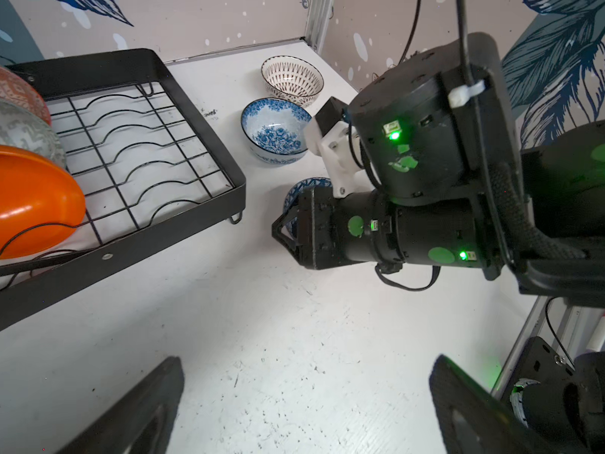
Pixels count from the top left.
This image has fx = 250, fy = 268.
How far away does point x=36, y=271 sit from the point where this was shot?
Answer:
27.3 centimetres
How far away does point x=231, y=36 sit from the point where this was shot?
Answer:
57.0 centimetres
How far away does point x=604, y=429 sit from the point where this was shot?
Answer:
21.5 centimetres
How far away does point x=404, y=92 sit from the point where this was shot?
Answer:
11.4 centimetres
